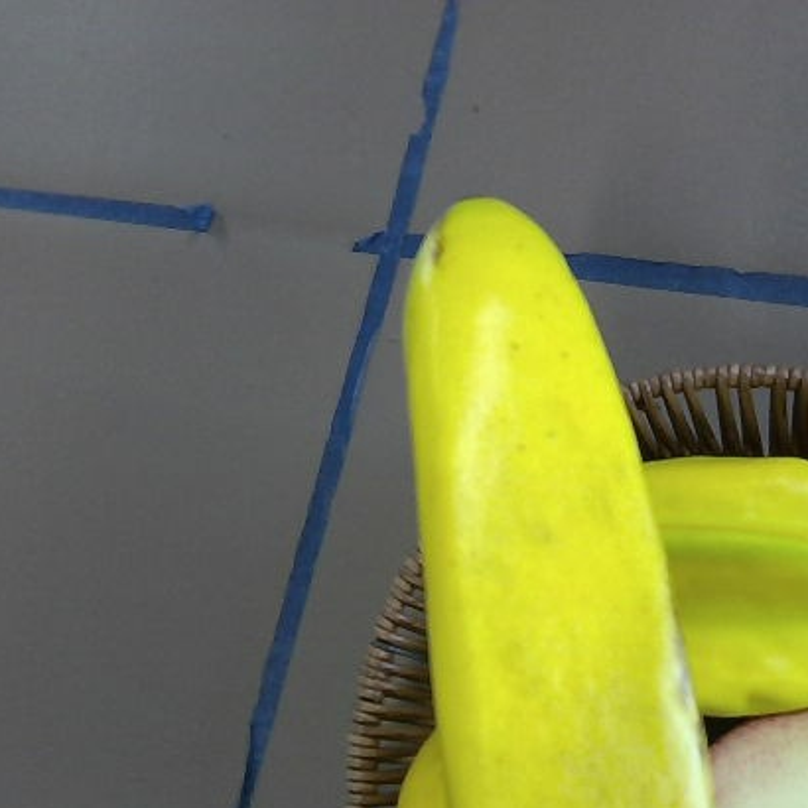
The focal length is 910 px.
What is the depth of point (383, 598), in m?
0.334
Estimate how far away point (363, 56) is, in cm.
37.9
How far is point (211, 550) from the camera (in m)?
0.364
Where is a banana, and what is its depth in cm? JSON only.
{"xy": [576, 769], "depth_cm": 11.5}
